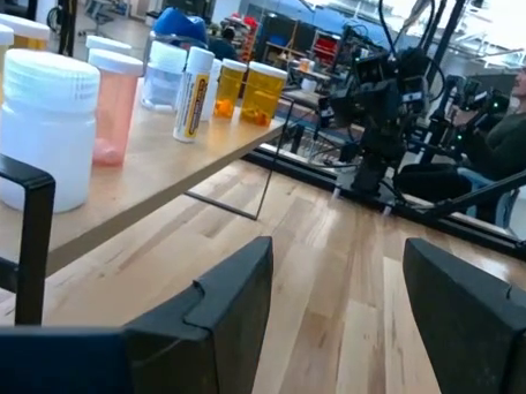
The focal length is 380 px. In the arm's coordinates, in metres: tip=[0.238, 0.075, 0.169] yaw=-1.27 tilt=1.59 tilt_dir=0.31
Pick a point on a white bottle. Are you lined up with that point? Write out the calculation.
White bottle: pixel (46, 126)
Going straight down, the gripper lands: below the picture
Error right in the picture: about -0.113 m
Error up in the picture: about 0.039 m
Picture right, in the arm's axes = (cos(yaw), sin(yaw)) = (cos(-1.27), sin(-1.27)) = (0.296, -0.955)
Picture up, in the arm's axes = (-sin(yaw), cos(yaw)) = (0.955, 0.296)
Move = error right * picture right + error up * picture up = -0.113 * (0.296, -0.955) + 0.039 * (0.955, 0.296) = (0.004, 0.119) m
Goal = tip + move = (0.238, 0.075) + (0.004, 0.119) = (0.242, 0.194) m
Distance to move = sqrt(0.004^2 + 0.119^2) = 0.119 m
Lined up (within 0.02 m)? 0.119 >= 0.02, so no
